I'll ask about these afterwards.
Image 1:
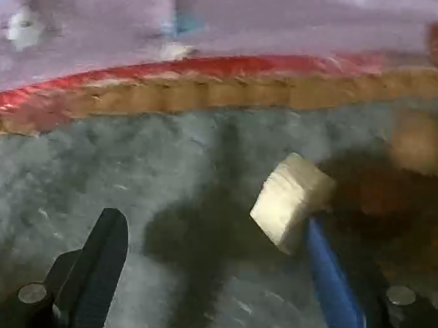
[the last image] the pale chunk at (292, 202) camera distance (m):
0.11
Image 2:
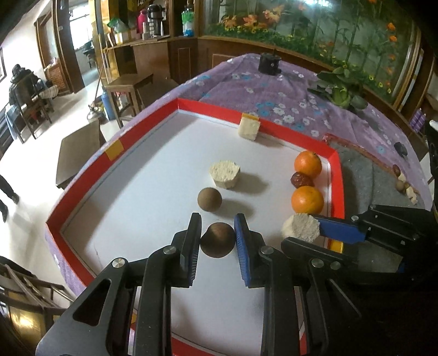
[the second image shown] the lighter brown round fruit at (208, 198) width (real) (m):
0.02
